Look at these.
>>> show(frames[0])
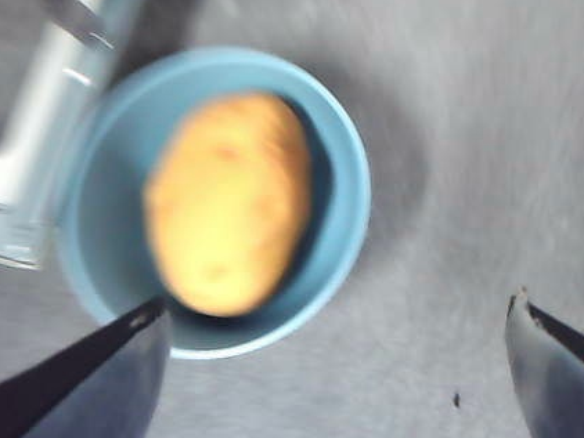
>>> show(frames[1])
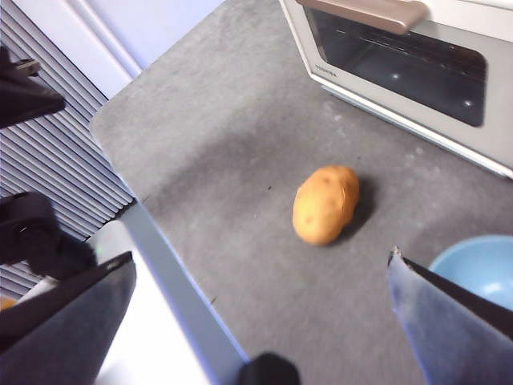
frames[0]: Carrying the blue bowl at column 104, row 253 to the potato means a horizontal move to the right in the frame.
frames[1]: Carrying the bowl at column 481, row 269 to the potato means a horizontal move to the left in the frame.
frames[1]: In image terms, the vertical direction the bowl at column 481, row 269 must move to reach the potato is up.
